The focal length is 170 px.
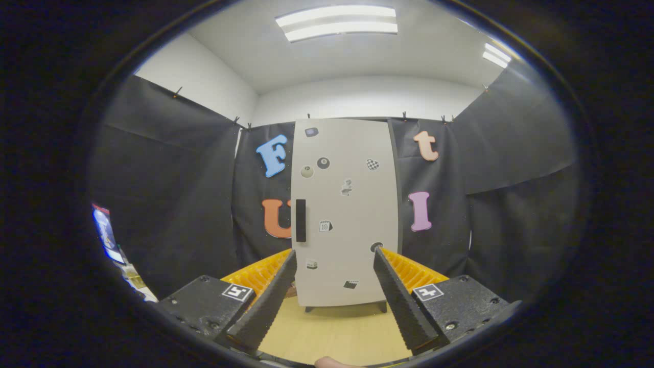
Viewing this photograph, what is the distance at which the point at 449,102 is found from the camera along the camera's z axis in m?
1.446

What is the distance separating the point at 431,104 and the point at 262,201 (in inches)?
85.36

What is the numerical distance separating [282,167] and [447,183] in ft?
3.982

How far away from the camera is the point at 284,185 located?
3.693 feet

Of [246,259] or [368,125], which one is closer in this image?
[368,125]

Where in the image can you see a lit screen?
(106, 232)

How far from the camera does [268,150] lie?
3.985 feet

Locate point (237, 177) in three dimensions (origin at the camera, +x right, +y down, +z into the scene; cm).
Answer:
(-73.0, -11.6, 115.2)

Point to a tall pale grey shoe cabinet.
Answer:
[345, 204]

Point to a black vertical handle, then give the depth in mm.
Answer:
(300,220), 538 mm

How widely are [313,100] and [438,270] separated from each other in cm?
237.0

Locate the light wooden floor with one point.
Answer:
[332, 332]

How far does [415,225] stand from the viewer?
1001 mm

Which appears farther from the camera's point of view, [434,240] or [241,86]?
[241,86]

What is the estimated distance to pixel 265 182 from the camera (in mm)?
1152

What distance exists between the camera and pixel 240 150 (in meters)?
1.216

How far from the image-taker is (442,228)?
0.960 m

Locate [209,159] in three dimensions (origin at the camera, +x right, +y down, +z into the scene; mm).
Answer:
(-881, -260, 952)

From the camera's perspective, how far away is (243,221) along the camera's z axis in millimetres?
1077

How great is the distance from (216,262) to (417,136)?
5.933 feet
